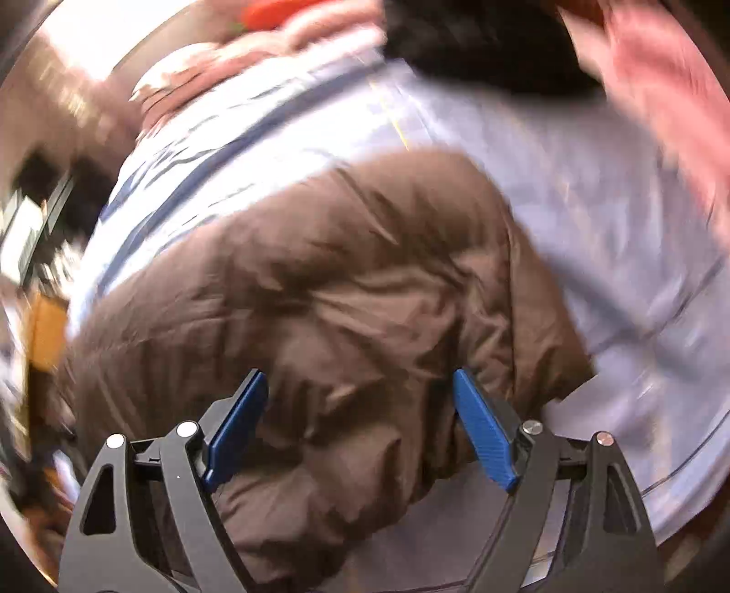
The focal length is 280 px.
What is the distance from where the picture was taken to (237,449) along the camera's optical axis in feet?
0.252

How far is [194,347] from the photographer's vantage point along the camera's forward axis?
0.437 ft

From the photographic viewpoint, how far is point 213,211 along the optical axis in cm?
35.8

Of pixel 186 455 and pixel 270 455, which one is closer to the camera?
pixel 186 455

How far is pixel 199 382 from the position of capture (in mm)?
134

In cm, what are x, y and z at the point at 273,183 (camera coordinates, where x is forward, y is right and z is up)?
(34.5, -12.0, 15.7)

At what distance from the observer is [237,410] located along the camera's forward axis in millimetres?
84

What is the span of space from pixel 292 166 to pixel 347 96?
0.182 meters

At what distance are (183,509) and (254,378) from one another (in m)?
0.065

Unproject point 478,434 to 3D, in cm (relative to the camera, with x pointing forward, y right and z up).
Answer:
(8.7, 4.2, -4.9)

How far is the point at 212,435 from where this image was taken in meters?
0.070

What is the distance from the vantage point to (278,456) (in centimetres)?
13.1

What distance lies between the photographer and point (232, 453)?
0.241 ft

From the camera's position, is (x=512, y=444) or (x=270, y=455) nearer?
(x=512, y=444)

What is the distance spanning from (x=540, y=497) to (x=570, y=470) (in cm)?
2.5

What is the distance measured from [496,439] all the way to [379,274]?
9.5 cm
